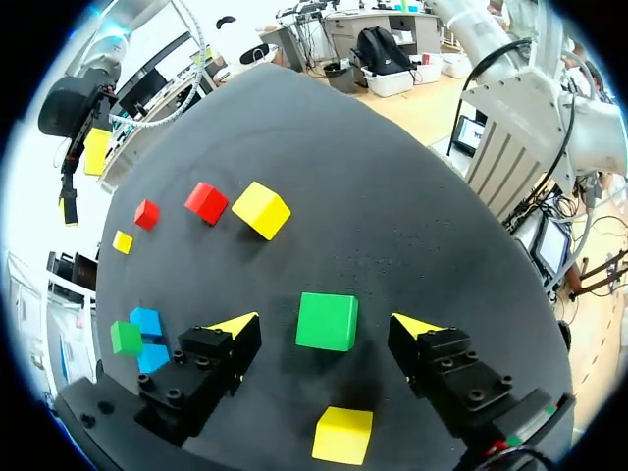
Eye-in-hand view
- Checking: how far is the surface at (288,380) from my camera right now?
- Approximately 12.0 centimetres.
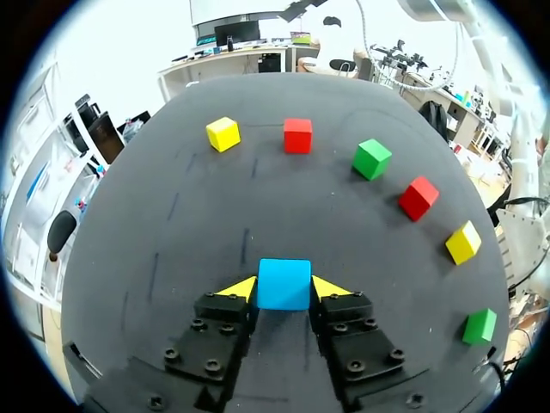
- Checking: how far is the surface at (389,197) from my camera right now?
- Approximately 16.8 centimetres.
